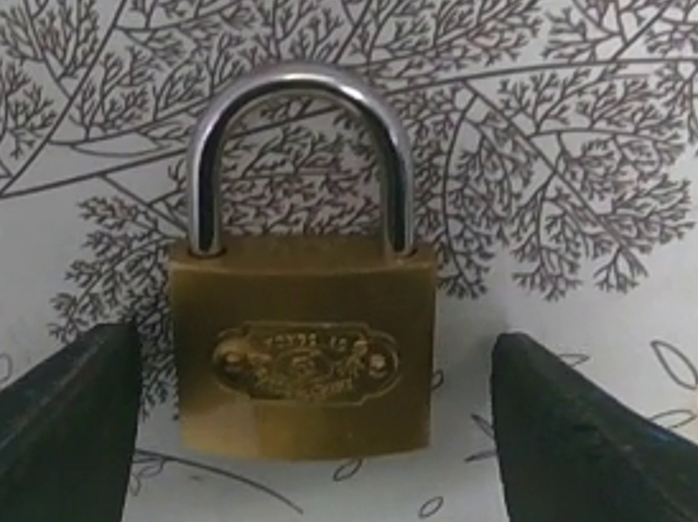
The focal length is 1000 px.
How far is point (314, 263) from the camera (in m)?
0.139
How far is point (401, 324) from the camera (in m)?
0.140
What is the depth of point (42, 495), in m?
0.101
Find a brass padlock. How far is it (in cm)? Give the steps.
Position in the image: (299, 329)
Opposite edges: (303, 64), (303, 457)
Size in pixels = 457 - 64 = 393 px
Actual size ≈ 5.7 cm
Distance from the camera = focal length · actual size / size in pixels = 1000 · 5.7 / 393 = 14.5 cm
